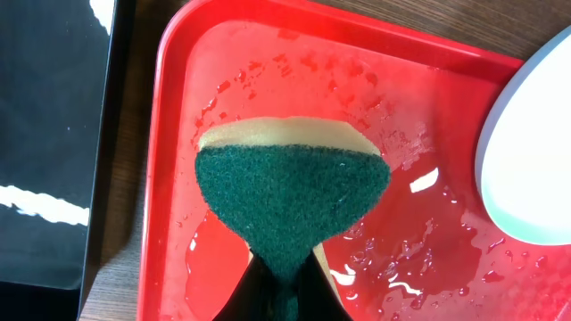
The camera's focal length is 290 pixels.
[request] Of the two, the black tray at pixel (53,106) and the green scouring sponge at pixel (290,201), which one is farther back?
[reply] the black tray
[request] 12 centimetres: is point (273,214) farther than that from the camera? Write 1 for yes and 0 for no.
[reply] 0
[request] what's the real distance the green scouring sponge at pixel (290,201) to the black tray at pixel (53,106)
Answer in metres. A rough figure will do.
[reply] 0.17 metres
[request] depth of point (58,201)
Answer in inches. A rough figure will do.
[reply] 7 inches
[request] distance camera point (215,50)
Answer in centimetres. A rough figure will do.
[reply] 17 centimetres
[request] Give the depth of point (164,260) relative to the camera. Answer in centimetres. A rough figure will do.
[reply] 21 centimetres
